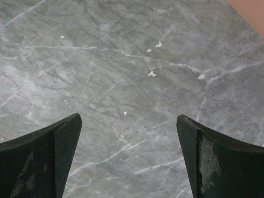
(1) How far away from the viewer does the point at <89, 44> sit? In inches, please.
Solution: 8.6
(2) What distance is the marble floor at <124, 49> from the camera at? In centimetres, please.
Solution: 22.3
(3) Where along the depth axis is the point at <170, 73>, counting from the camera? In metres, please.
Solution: 0.232
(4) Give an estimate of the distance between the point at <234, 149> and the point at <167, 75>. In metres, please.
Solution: 0.173
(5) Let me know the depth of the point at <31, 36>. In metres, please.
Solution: 0.212
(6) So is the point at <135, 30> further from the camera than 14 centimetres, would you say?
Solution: Yes
